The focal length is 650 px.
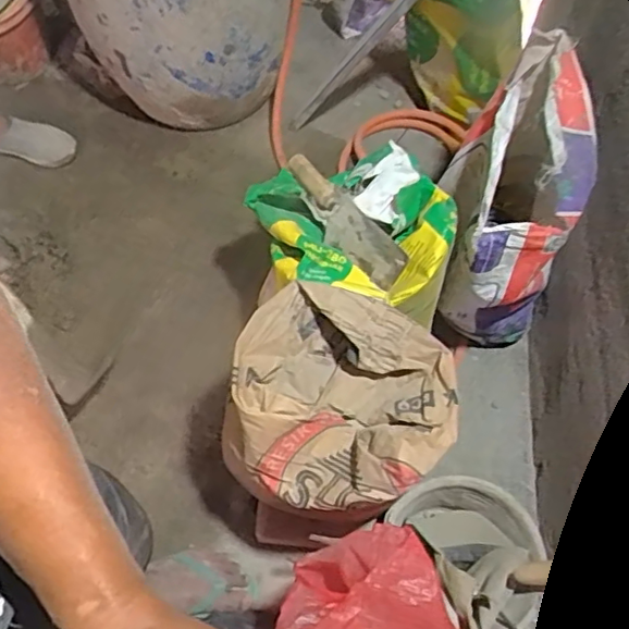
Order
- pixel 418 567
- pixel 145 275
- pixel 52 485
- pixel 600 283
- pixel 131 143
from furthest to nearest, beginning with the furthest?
pixel 131 143 → pixel 145 275 → pixel 600 283 → pixel 418 567 → pixel 52 485

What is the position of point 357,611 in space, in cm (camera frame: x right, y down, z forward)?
(5.1, 35.3, 77.3)

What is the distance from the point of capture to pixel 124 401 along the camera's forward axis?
127.4 centimetres

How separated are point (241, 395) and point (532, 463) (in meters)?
0.626

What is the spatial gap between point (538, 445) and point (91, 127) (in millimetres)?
1236

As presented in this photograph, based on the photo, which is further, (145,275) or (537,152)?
(145,275)

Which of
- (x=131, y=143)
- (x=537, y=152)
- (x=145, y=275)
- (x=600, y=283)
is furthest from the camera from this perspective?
(x=131, y=143)

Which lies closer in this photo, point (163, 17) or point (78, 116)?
point (163, 17)

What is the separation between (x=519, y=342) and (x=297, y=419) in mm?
633

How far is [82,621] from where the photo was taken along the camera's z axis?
31.0 cm

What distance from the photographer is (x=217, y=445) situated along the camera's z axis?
1.198 metres

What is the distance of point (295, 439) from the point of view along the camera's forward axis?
843 mm

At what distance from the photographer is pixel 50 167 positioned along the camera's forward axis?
1.489m

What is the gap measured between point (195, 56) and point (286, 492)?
0.863 metres

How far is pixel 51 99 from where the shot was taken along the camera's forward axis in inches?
64.03

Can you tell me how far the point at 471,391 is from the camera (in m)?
1.248

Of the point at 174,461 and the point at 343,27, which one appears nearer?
the point at 174,461

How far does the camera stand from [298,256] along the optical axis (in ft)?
3.226

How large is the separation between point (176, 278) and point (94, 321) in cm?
19.2

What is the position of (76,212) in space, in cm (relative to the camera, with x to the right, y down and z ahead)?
(-53.0, -22.7, 144.6)

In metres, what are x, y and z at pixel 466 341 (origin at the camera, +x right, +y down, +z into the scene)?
(0.295, 0.052, 1.264)

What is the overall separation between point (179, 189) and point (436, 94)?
0.597 metres

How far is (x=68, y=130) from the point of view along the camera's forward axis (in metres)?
1.557
